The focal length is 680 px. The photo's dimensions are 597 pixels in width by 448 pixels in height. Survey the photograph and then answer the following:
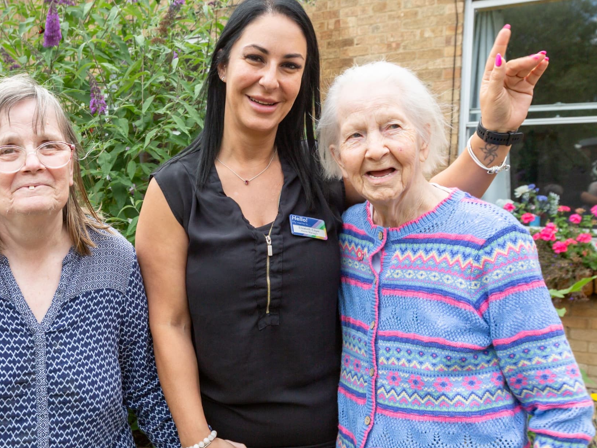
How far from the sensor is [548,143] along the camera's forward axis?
18.6ft

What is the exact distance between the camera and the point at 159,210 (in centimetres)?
155

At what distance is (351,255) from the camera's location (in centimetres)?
159

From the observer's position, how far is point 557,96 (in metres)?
5.66

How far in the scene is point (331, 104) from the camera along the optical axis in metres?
1.57

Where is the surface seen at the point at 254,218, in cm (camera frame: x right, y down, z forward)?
(-11, -1, 159)

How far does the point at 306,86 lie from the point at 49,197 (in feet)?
2.34

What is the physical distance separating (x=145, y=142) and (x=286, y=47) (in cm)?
104

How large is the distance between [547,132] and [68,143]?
492 centimetres

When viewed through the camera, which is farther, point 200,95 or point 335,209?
point 200,95

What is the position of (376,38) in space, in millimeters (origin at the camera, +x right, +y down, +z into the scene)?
(629, -1558, 6090)

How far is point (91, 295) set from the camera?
143cm

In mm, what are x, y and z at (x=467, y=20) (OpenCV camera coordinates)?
(1302, -1589, 5770)

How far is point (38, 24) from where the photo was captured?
271 cm

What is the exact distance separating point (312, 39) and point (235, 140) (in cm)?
30

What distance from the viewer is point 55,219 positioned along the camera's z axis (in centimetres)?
145

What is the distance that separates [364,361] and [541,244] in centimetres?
401

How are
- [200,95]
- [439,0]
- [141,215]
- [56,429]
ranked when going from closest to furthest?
[56,429], [141,215], [200,95], [439,0]

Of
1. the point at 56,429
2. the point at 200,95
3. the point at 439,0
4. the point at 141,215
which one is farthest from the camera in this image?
the point at 439,0

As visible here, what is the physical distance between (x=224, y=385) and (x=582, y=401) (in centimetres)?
73

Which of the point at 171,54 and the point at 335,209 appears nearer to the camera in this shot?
the point at 335,209

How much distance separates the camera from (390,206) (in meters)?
1.52

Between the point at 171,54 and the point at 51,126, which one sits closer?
the point at 51,126
